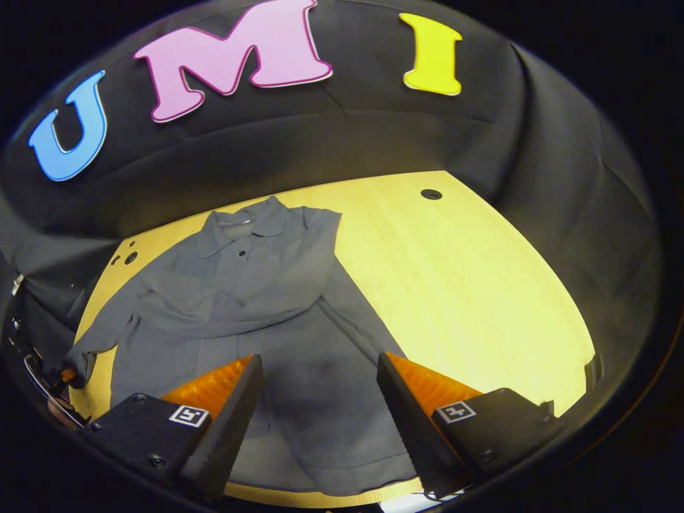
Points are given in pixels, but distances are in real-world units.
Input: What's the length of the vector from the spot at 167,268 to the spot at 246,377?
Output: ~43.7 centimeters
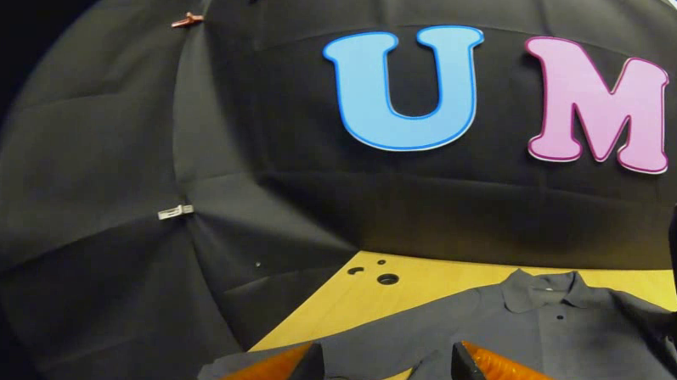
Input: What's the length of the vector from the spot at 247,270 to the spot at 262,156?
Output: ~36.4 centimeters
